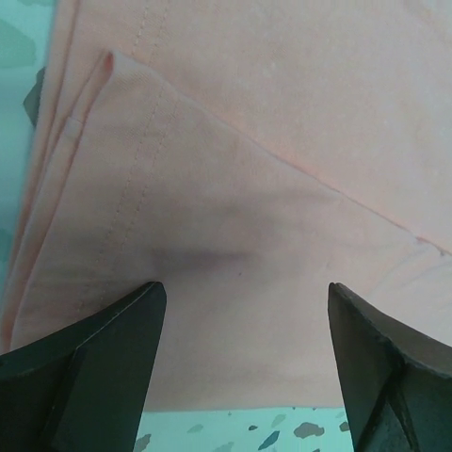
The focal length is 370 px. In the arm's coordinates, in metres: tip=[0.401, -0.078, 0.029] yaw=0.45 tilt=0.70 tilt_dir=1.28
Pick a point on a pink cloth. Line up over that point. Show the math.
Pink cloth: at (232, 181)
Going straight down, the gripper lands at: (222, 269)
Gap right in the image: about 0.004 m
Gap up in the image: about 0.040 m
Image right, in the arm's axes = (cos(yaw), sin(yaw)) = (cos(0.45), sin(0.45)) = (0.900, 0.435)
Image up, in the arm's axes = (-sin(yaw), cos(yaw)) = (-0.435, 0.900)
Move = gap right * image right + gap up * image up = 0.004 * (0.900, 0.435) + 0.040 * (-0.435, 0.900) = (-0.014, 0.038) m
New position = tip + move = (0.401, -0.078) + (-0.014, 0.038) = (0.387, -0.040) m
Length of the move = sqrt((-0.014)^2 + 0.038^2) = 0.040 m
Already lined up (within 0.02 m)? 0.040 >= 0.02, so no
